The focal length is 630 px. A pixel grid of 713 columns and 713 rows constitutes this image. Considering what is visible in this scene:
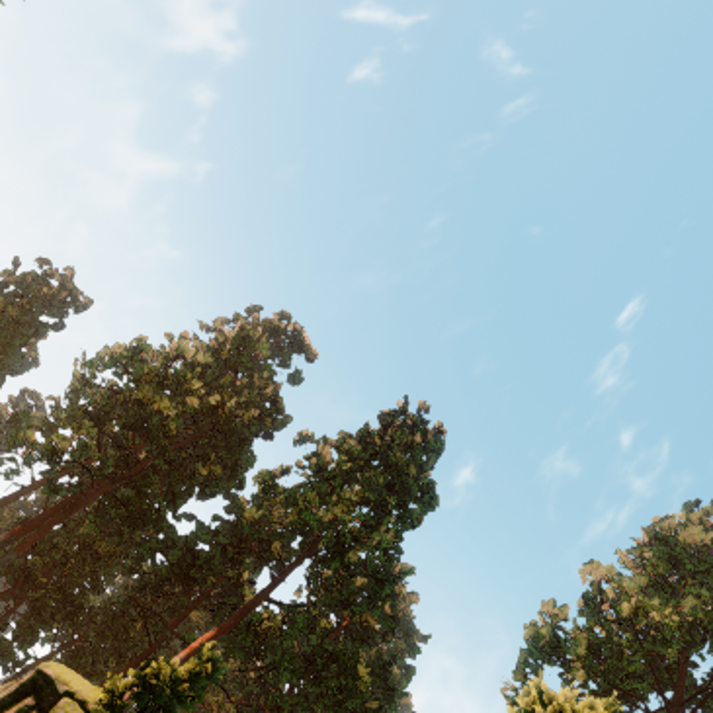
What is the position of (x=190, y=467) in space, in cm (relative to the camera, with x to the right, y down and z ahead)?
(-1213, 822, 4348)

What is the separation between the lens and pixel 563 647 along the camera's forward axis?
162ft

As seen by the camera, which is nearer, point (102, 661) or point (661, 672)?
point (102, 661)

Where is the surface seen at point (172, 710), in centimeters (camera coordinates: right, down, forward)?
(-532, 1022, 1656)

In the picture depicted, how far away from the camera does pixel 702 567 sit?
53.7 metres

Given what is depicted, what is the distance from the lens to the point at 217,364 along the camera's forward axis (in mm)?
48710

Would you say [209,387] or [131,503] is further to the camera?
[209,387]

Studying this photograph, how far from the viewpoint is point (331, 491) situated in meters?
36.0

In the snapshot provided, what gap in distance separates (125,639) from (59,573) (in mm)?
7468

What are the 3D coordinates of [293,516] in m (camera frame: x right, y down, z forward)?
(-3.33, 8.36, 31.16)

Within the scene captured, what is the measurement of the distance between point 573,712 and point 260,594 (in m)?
21.2

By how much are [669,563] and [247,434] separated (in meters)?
38.8

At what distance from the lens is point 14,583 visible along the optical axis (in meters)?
44.3

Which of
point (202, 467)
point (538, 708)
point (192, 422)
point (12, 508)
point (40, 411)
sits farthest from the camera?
point (40, 411)

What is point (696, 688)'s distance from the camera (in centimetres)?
5250

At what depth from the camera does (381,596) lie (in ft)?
106

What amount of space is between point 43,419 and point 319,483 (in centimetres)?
3524

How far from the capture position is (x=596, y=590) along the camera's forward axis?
49.6m

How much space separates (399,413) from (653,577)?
26671mm

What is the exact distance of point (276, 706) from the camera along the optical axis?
34852 mm

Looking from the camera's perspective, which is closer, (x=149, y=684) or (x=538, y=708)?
(x=538, y=708)

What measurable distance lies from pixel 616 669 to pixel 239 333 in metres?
39.7

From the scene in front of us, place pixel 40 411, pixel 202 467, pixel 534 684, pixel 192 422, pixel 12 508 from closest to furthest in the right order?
pixel 534 684
pixel 202 467
pixel 192 422
pixel 12 508
pixel 40 411
